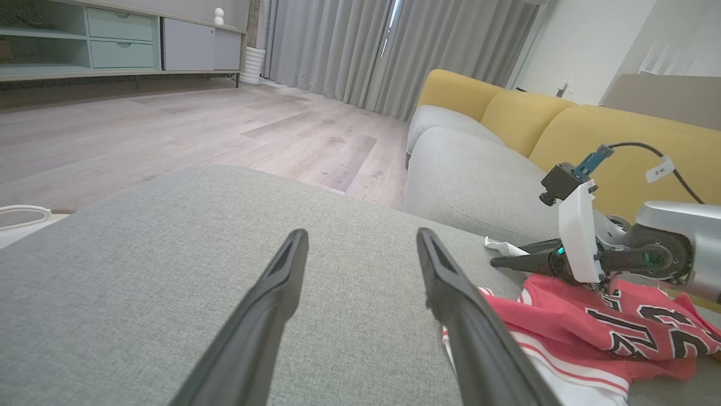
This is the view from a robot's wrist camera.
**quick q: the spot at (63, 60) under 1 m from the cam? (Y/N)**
N

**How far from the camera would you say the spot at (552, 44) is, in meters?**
2.26

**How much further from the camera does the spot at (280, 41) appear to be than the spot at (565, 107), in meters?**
1.89

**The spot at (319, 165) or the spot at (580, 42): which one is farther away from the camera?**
spot at (580, 42)

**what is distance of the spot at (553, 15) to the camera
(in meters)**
2.40

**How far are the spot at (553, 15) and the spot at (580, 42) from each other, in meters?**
0.86

